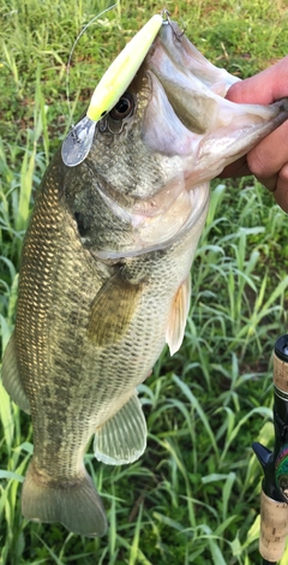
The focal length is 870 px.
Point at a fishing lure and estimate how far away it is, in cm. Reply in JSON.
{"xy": [109, 90], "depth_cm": 53.0}
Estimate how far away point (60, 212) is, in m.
0.61
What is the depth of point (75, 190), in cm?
60.2
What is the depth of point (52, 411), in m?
0.71
